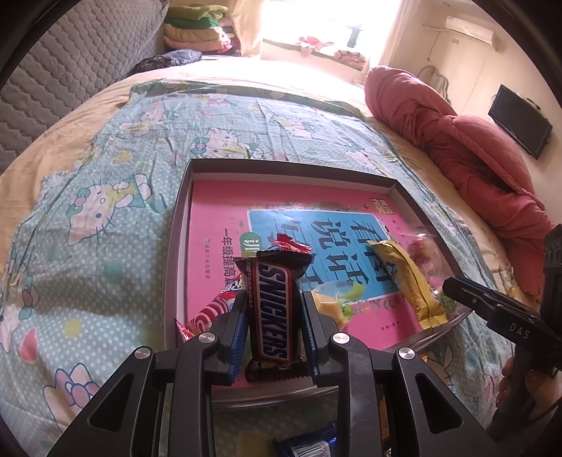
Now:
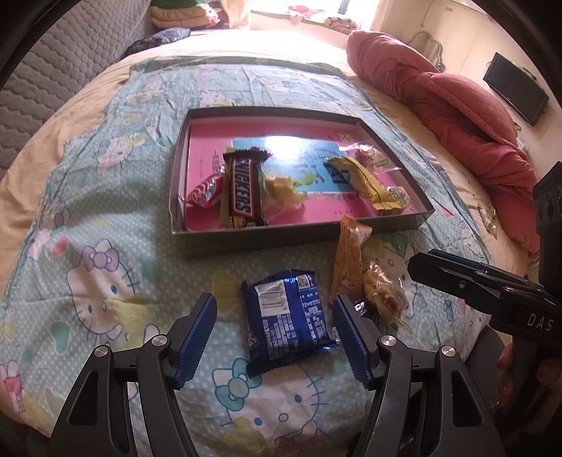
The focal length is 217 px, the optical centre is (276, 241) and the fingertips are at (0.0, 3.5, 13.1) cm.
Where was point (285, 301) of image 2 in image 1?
out of view
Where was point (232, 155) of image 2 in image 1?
[254, 260]
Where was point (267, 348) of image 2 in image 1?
out of view
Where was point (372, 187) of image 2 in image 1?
[421, 296]
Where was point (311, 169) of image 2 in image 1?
[352, 262]
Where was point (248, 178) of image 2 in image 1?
[284, 312]
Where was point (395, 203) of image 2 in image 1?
[442, 316]
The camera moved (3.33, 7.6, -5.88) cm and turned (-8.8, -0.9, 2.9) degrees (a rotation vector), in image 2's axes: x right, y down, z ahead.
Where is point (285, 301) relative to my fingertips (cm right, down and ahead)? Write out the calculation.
In image 1: out of view, so can't triangulate
Estimated depth ≈ 15.3 cm
Right of the camera ≈ 0.7 cm
Down from the camera ≈ 4.4 cm
Offset = (right, down, depth) - fingertips = (0.7, 4.4, 15.3) - (0.0, 3.5, 13.1) = (0.7, 0.9, 2.2) cm
If I closed now, would that point be between the fingertips? no
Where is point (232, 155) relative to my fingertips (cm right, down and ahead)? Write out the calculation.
In image 1: (254, 260)
Lens distortion: too large to triangulate
Estimated depth ≈ 18.9 cm
Right of the camera ≈ -4.1 cm
Down from the camera ≈ -8.0 cm
Offset = (right, down, depth) - fingertips = (-4.1, -8.0, 18.9) - (0.0, 3.5, 13.1) = (-4.1, -11.5, 5.8) cm
If I closed now, would that point be between the fingertips? no
